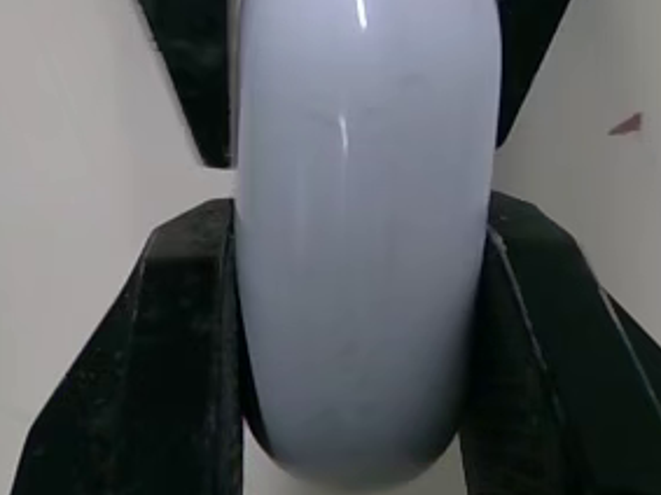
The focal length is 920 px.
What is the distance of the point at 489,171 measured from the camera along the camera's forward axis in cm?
7.5

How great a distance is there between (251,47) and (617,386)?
0.119ft

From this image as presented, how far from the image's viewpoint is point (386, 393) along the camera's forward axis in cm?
7.4

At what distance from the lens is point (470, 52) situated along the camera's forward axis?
0.069 m

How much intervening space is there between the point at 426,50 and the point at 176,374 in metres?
0.030

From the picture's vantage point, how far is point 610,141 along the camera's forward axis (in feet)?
0.562

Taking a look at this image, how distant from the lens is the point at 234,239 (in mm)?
77

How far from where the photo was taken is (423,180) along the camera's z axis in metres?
0.069

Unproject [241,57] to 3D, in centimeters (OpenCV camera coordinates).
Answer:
(-0.7, -1.5, 7.3)

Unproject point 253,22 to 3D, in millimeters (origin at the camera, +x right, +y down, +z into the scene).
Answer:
(-6, -18, 71)

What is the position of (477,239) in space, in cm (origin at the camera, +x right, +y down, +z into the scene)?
(1.2, -0.1, 7.4)

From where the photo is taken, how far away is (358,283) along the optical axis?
70 mm

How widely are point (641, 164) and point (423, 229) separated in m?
0.113

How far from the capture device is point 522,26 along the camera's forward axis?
87 mm

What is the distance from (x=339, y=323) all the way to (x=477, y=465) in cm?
1.8

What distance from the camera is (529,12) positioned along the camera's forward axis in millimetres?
87

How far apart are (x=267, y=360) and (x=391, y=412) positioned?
0.42 inches

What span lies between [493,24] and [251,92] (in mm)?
20
